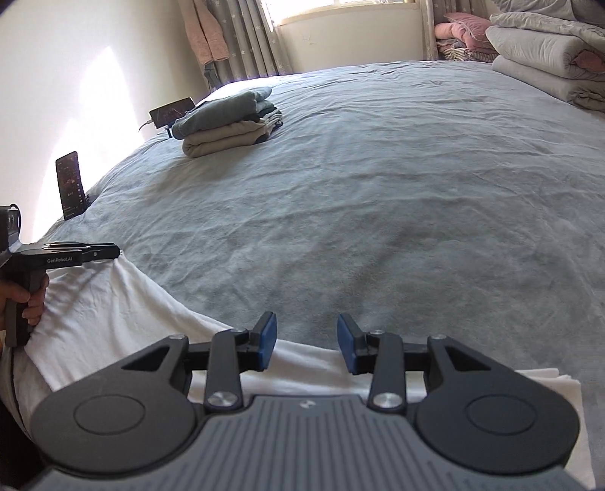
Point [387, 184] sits 30.0 centimetres from the camera.
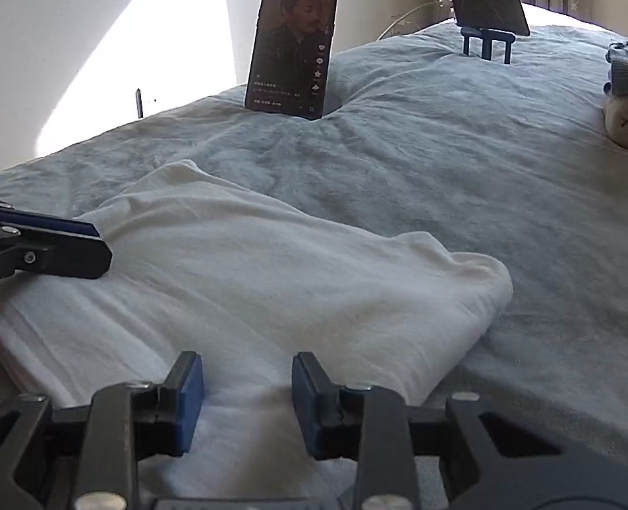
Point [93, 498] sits 5.4 centimetres from the camera.
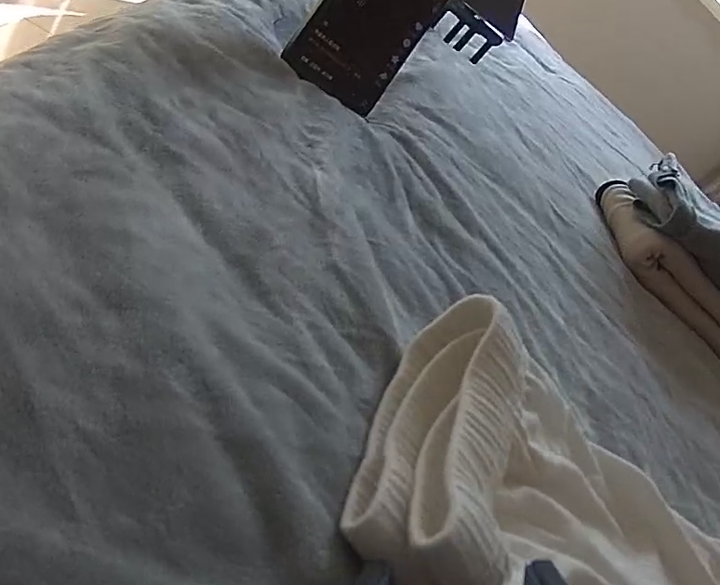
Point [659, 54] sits 247.3 centimetres from the camera.
